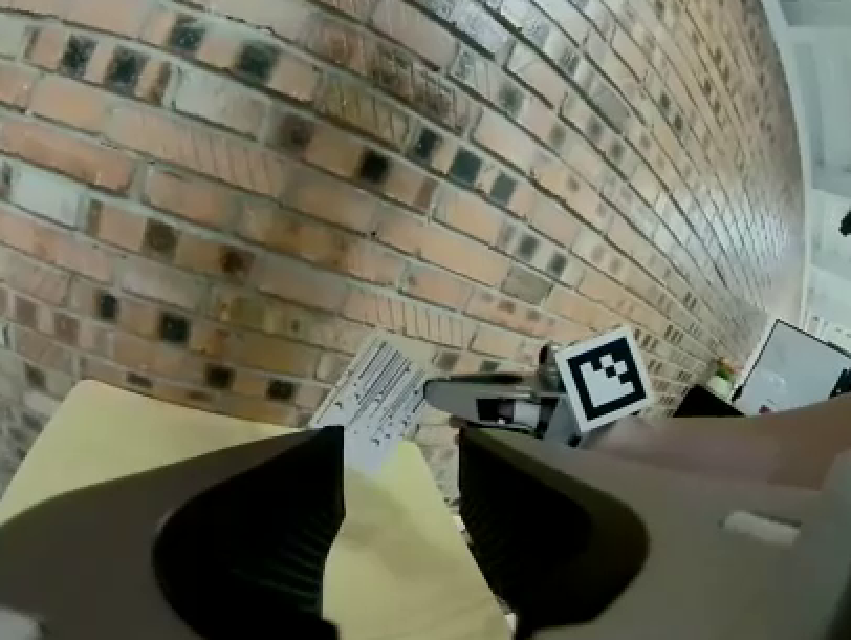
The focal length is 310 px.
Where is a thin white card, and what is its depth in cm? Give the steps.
Position in the image: (378, 399)
Opposite edges: (339, 380), (410, 436)
Span in pixels = sqrt((410 - 339)**2 + (436 - 380)**2) = 90 px
Actual span ~ 9.3 cm
Depth = focal length * actual span / span in pixels = 310 * 9.3 / 90 = 32.0 cm
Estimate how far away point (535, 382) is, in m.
0.259
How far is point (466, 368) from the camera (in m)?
0.586
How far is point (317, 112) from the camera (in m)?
0.351
